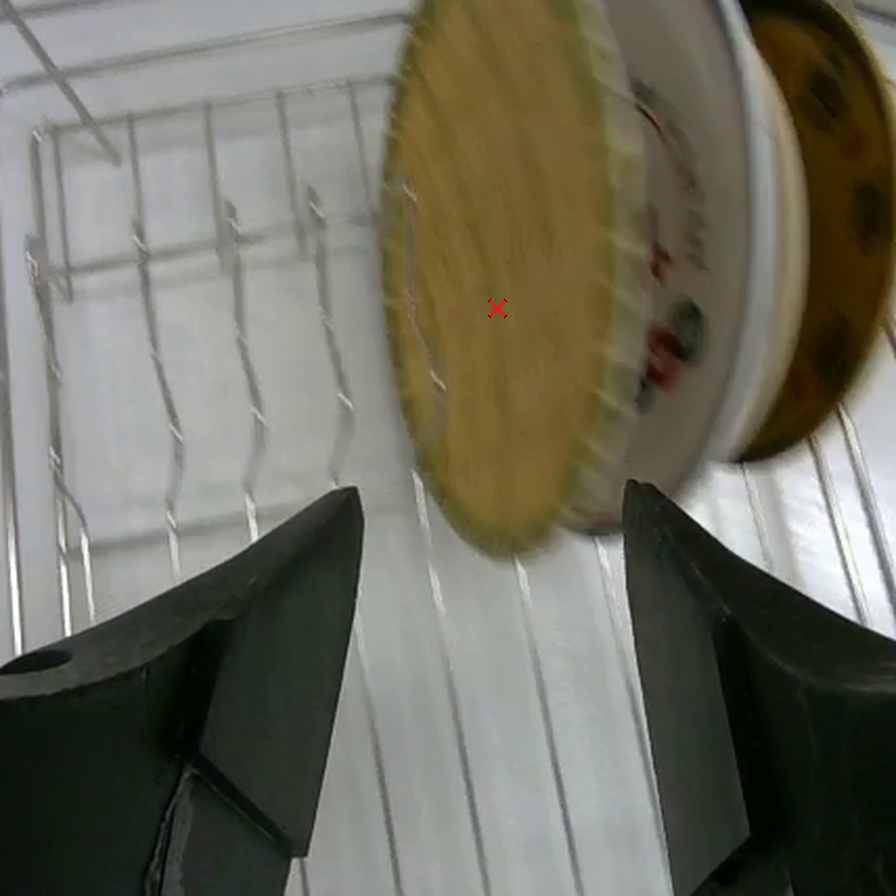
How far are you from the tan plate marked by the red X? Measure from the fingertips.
roughly 90 millimetres
